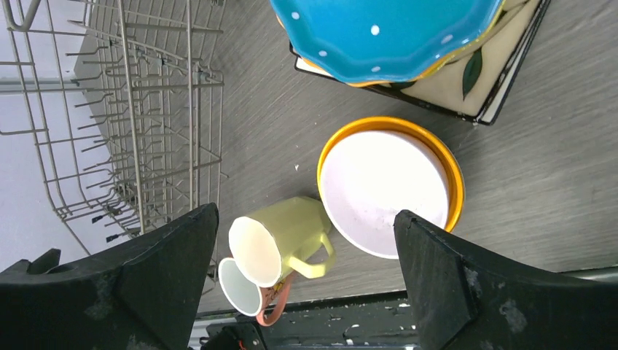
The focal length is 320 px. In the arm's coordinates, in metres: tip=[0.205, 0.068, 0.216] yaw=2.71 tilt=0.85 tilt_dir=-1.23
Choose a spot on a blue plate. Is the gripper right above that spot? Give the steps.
Blue plate: pixel (374, 40)
Going straight down, the gripper lands at: (401, 162)
Gap right in the picture ≈ -0.039 m
Gap up in the picture ≈ 0.087 m
Picture right, in the arm's axes = (cos(yaw), sin(yaw)) = (cos(2.71), sin(2.71)) = (-0.908, 0.418)
Picture up, in the arm's axes = (-sin(yaw), cos(yaw)) = (-0.418, -0.908)
Move = gap right · picture right + gap up · picture up = -0.039 · (-0.908, 0.418) + 0.087 · (-0.418, -0.908) = (-0.001, -0.095) m
Goal = tip + move = (0.205, 0.068) + (-0.001, -0.095) = (0.204, -0.027) m
Length of the move = √((-0.001)² + (-0.095)²) = 0.095 m
Lined up (within 0.02 m)? 0.095 ≥ 0.02, so no
